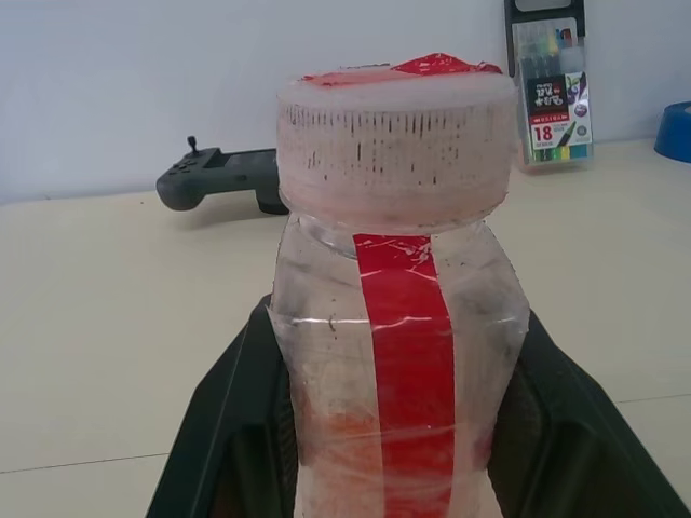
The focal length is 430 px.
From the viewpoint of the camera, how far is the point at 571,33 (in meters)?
0.427

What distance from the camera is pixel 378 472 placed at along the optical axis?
2.69 inches

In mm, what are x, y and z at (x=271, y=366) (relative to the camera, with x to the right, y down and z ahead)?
(-11, 16, 65)

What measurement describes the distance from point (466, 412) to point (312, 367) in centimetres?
2.4

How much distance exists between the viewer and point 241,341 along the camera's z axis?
0.071 metres

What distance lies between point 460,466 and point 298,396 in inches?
1.13

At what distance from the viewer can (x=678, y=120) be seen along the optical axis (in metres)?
0.432

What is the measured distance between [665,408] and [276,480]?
19.5 cm

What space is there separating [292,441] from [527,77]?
460 mm

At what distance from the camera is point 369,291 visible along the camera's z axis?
6.1cm

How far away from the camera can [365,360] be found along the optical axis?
60 mm

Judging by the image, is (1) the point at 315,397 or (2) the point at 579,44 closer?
(1) the point at 315,397

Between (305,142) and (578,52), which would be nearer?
(305,142)

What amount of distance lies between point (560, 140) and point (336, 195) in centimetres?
44.3

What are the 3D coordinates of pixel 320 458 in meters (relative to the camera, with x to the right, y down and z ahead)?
(-0.004, 0.033, 0.071)

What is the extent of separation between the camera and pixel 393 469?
0.068m

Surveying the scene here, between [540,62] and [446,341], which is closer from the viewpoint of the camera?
[446,341]

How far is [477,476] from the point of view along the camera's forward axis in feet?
0.239

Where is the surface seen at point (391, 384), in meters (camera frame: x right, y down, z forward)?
(0.007, 0.018, 0.061)

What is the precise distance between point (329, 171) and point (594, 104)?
1.774 feet

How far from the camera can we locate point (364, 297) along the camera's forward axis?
61 mm
